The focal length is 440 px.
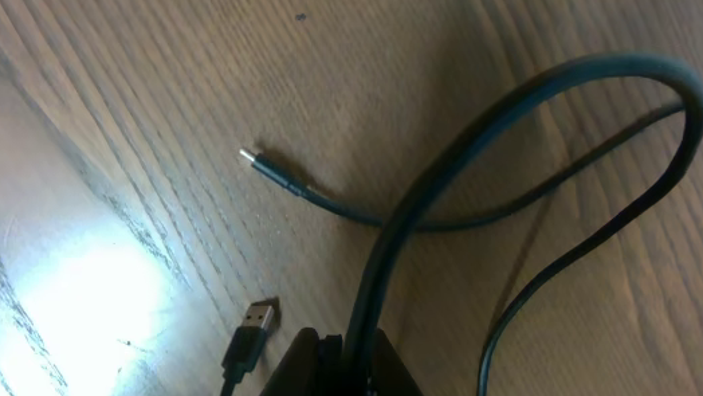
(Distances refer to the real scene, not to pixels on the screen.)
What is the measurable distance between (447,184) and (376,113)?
0.049 metres

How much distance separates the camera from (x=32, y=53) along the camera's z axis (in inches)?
7.09

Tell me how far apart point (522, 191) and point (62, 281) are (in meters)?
0.220

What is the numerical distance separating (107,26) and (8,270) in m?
0.113

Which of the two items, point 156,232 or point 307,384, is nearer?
point 307,384

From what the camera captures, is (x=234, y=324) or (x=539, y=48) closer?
(x=234, y=324)

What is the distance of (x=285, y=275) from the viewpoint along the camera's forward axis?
203 millimetres

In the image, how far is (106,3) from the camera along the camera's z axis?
185mm

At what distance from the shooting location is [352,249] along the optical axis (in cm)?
20.8

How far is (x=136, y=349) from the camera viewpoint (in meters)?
0.192

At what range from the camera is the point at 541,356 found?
22.9cm

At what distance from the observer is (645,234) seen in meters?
0.238

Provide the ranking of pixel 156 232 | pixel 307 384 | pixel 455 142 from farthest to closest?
pixel 455 142 > pixel 156 232 > pixel 307 384

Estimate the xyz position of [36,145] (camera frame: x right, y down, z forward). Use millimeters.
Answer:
(-134, -22, 181)

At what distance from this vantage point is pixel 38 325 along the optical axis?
0.604 ft

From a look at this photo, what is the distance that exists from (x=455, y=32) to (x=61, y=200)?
19.7 cm

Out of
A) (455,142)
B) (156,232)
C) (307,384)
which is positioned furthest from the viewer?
(455,142)

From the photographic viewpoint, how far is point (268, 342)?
20.3cm

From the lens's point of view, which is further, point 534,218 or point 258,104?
point 534,218

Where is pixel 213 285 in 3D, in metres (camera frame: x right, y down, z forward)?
(-0.063, 0.040, 0.197)

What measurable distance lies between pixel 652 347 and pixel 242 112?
9.92 inches

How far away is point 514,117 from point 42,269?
229 mm

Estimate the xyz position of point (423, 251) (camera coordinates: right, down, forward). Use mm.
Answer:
(35, 26, 215)
